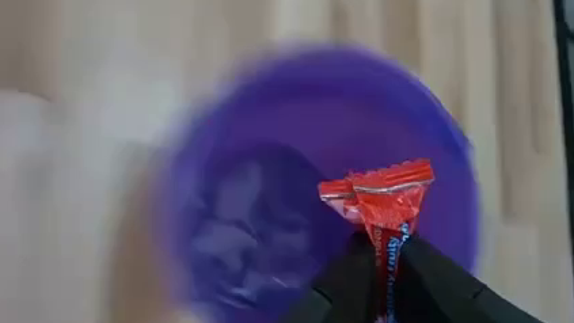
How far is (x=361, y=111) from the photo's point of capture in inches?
9.19

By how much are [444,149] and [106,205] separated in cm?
18.8

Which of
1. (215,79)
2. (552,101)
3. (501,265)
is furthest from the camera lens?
(552,101)

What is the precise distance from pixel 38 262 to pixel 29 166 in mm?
51

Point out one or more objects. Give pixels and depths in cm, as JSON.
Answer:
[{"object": "red wrapped candy", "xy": [381, 201], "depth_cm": 10.2}]

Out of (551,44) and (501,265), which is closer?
(501,265)

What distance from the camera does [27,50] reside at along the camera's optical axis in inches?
10.26

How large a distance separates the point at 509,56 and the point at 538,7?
0.084 metres

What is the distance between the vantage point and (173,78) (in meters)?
0.286

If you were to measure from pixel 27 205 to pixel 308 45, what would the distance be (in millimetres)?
202

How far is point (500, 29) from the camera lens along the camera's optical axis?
411mm

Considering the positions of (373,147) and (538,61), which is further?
(538,61)

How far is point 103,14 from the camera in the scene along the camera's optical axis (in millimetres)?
279

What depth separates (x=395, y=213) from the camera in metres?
0.100

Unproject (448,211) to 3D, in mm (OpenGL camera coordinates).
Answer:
(85, -26, -222)

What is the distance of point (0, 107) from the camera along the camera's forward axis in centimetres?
25.1

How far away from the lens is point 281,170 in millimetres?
283

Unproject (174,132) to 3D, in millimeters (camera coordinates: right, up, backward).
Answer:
(-67, 17, -280)
